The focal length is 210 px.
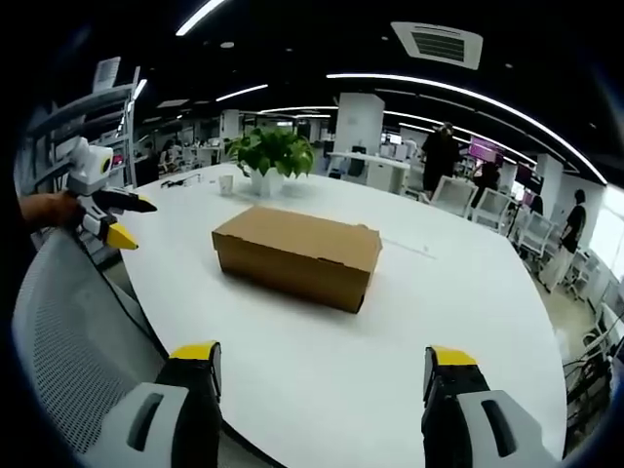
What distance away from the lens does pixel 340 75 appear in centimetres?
319.6

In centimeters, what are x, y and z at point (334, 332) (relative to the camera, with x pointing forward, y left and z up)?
(29.8, -2.1, -12.7)

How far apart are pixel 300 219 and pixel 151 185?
1.389 meters

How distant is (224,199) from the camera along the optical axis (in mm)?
782

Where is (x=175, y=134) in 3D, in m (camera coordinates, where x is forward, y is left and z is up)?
(4.272, 4.361, 3.461)

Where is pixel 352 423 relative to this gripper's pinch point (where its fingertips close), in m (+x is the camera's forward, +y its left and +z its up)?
(0.048, -0.025, -0.147)

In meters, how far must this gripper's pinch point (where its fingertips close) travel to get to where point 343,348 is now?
0.172

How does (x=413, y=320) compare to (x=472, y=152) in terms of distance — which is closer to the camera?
(x=413, y=320)

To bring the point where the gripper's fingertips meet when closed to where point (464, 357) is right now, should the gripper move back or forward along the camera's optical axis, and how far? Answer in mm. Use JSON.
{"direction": "back", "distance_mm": 51}

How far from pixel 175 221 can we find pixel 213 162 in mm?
5625

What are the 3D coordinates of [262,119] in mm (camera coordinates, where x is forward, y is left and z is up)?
(5245, 1798, 4015)

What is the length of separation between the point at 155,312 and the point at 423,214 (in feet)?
3.302

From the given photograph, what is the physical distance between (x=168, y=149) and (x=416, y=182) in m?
6.229

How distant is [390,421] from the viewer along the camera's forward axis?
0.572ft

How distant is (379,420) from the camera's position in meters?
0.177

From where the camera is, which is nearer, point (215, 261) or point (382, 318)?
point (382, 318)

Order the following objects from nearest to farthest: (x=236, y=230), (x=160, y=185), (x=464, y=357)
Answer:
(x=464, y=357)
(x=236, y=230)
(x=160, y=185)

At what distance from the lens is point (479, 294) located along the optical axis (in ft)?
1.274

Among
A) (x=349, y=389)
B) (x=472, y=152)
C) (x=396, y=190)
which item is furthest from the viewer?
(x=396, y=190)

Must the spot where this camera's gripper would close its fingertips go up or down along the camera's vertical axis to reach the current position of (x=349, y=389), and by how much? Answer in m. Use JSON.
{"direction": "down", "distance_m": 0.122}

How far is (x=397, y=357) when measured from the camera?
26.1 cm

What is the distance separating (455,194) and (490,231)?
1.121 meters

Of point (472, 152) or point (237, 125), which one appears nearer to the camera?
point (472, 152)

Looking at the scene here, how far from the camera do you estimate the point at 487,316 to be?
12.86 inches

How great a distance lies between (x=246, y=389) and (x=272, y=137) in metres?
0.768

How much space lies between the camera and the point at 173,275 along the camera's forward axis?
36.1 centimetres

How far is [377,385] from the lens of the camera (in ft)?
0.728
